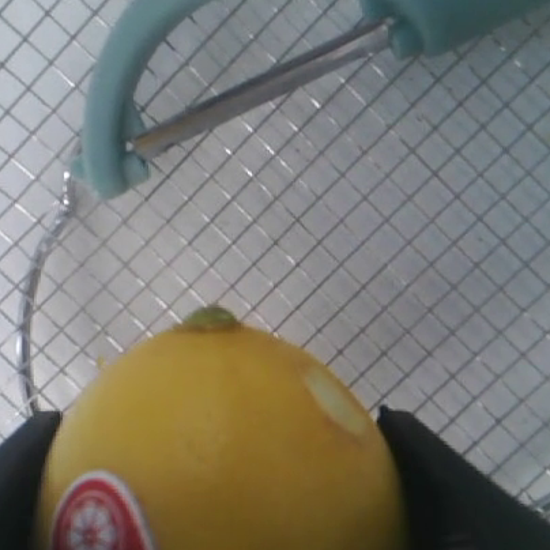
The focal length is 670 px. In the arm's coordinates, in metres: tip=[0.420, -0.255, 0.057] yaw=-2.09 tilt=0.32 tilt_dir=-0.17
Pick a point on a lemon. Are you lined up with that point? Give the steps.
Lemon: at (222, 460)
Where the gripper would land: (222, 458)
Offset right in the picture ~ 0.003 m
Offset up in the picture ~ 0.010 m
Picture right, in the arm's axes = (cos(yaw), sin(yaw)) = (cos(-2.09), sin(-2.09)) = (-0.496, -0.868)
Picture up, in the arm's axes = (-sin(yaw), cos(yaw)) = (0.868, -0.496)
Move = offset right * picture right + offset up * picture up = 0.003 * (-0.496, -0.868) + 0.010 * (0.868, -0.496) = (0.007, -0.008) m
Goal = tip + move = (0.420, -0.255) + (0.007, -0.008) = (0.427, -0.263) m
Length of the move = sqrt(0.007**2 + (-0.008)**2) = 0.011 m
Lined up (within 0.02 m)? 0.011 < 0.02, so yes
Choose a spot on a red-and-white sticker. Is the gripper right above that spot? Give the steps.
Red-and-white sticker: at (102, 547)
Where the gripper would land: (222, 458)
Offset right in the picture ~ -0.013 m
Offset up in the picture ~ -0.002 m
Picture right, in the arm's axes = (cos(yaw), sin(yaw)) = (cos(-2.09), sin(-2.09)) = (-0.496, -0.868)
Picture up, in the arm's axes = (-sin(yaw), cos(yaw)) = (0.868, -0.496)
Move = offset right * picture right + offset up * picture up = -0.013 * (-0.496, -0.868) + (-0.002) * (0.868, -0.496) = (0.005, 0.012) m
Goal = tip + move = (0.420, -0.255) + (0.005, 0.012) = (0.425, -0.243) m
Length of the move = sqrt(0.005**2 + 0.012**2) = 0.013 m
Lined up (within 0.02 m)? 0.013 < 0.02, so yes
